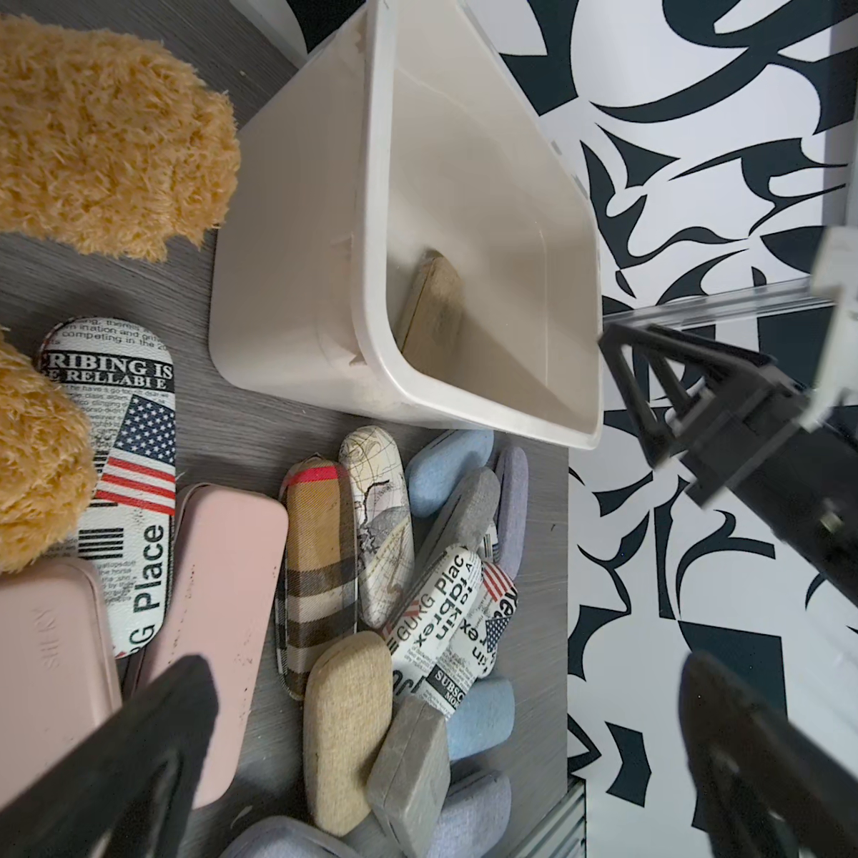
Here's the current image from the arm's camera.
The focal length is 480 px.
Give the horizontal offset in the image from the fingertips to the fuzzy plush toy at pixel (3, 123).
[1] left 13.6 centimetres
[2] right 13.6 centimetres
1
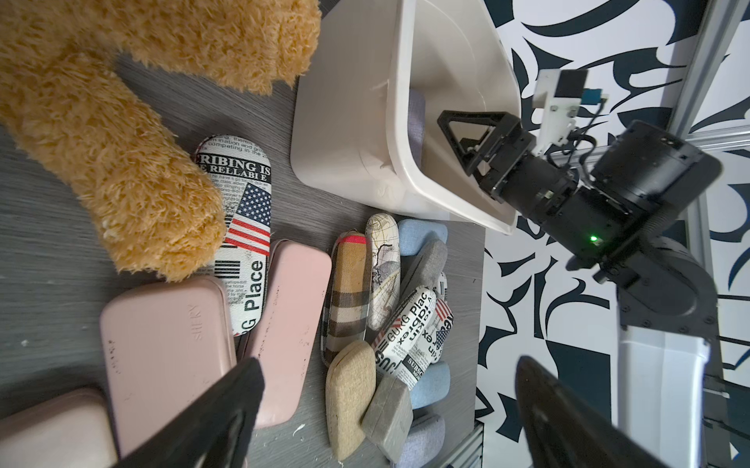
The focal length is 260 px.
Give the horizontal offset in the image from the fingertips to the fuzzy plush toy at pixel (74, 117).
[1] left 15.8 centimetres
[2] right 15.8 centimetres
1
